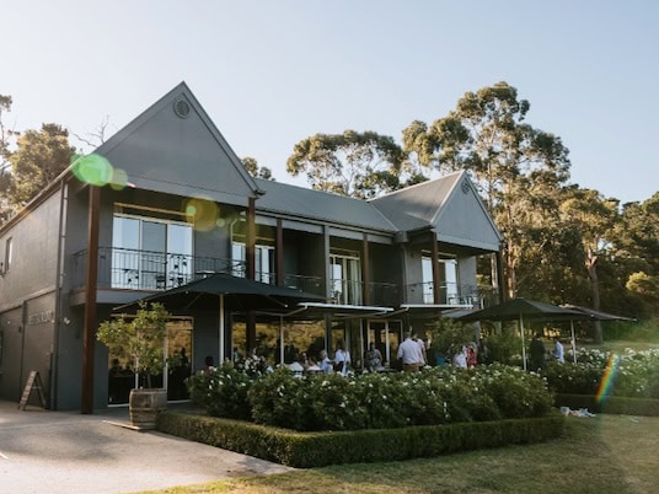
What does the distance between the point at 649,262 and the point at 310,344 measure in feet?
118

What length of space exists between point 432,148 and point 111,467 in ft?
105

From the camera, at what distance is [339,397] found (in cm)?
851

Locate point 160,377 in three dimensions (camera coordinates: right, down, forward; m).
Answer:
(-4.35, 3.37, 15.70)

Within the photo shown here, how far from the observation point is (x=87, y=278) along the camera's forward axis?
45.3 feet

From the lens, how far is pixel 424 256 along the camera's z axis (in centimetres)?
2393

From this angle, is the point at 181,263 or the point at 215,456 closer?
the point at 215,456

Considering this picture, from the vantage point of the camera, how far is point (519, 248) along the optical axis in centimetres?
3458

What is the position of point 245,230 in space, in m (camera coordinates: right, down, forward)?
(-2.59, -0.51, 18.72)

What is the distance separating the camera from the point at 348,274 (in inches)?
882

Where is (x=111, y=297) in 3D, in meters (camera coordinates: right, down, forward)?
(-5.09, 1.19, 14.23)

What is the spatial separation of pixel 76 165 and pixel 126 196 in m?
1.52

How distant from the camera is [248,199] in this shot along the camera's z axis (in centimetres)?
1689

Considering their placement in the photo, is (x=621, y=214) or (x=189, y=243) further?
(x=621, y=214)

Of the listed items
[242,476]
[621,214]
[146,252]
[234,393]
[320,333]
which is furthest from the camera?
[621,214]

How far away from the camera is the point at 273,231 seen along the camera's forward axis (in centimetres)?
1998

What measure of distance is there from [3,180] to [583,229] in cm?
3626

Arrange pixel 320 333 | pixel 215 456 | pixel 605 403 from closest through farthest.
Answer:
pixel 215 456
pixel 605 403
pixel 320 333

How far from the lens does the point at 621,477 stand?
23.5 feet

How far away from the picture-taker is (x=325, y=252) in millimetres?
19568

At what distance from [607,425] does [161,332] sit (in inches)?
332

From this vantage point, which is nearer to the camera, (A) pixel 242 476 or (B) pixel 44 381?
(A) pixel 242 476

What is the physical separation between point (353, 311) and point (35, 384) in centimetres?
877
